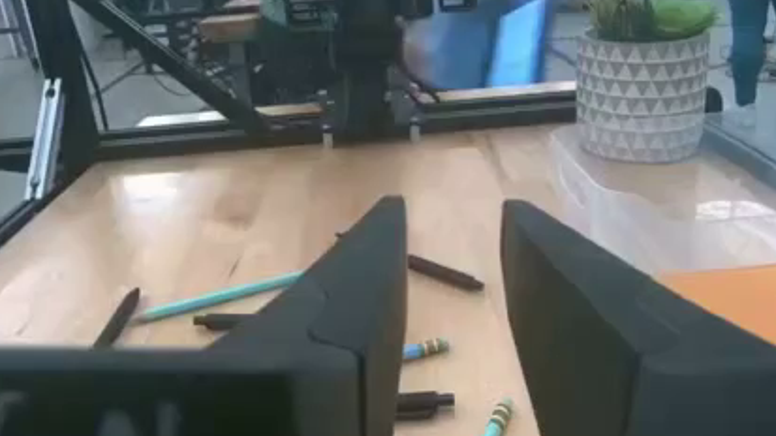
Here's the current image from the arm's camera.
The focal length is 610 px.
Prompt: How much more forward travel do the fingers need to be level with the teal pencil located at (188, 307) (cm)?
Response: Roughly 26.7 cm.

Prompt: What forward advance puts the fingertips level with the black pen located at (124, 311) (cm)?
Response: Roughly 26.4 cm.

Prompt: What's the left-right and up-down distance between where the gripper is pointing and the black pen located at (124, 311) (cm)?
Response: Left by 20.2 cm, down by 21.2 cm.

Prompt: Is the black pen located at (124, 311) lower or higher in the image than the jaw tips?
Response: Lower.

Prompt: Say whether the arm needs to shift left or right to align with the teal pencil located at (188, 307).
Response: Left.

